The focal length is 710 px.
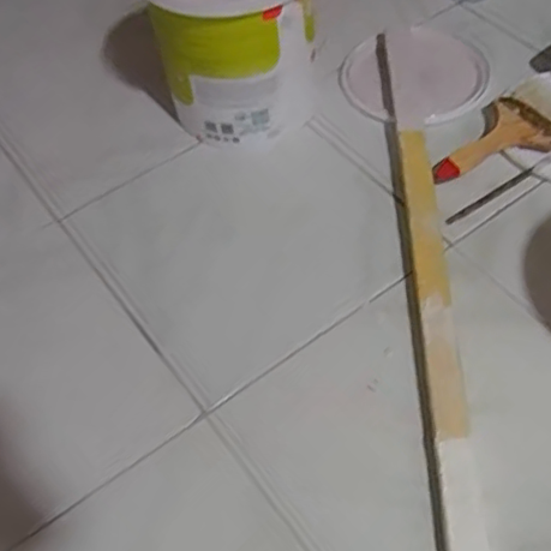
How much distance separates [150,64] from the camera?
0.967 m

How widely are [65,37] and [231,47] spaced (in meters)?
0.395

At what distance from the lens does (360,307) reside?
69.8 cm

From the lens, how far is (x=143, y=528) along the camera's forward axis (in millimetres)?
579

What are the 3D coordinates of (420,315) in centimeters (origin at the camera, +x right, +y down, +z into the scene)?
(13.6, 3.7, 65.2)

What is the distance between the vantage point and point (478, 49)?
3.019 feet

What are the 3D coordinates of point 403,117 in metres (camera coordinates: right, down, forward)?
(0.151, -0.184, 0.822)

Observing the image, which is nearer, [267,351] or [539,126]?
[267,351]

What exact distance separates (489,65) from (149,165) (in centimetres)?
44.6

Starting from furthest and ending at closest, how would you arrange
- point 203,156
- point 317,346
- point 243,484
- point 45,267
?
1. point 203,156
2. point 45,267
3. point 317,346
4. point 243,484

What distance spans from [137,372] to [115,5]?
1.974 feet

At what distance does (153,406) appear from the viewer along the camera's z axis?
2.160 ft

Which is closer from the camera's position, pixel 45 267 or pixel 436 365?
pixel 436 365

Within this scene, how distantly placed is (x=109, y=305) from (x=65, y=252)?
95 millimetres

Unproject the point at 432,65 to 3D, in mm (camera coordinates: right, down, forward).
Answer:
(201, -266, 894)

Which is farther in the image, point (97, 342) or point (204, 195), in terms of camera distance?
point (204, 195)

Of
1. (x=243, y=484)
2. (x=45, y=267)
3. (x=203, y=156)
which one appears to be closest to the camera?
(x=243, y=484)

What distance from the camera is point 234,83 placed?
0.782 meters

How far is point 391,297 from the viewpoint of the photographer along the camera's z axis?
2.296 ft

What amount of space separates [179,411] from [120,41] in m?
0.578

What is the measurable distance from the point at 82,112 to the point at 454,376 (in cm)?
62.1

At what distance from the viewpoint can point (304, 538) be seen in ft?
1.858

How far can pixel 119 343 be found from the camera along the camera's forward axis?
69.9cm
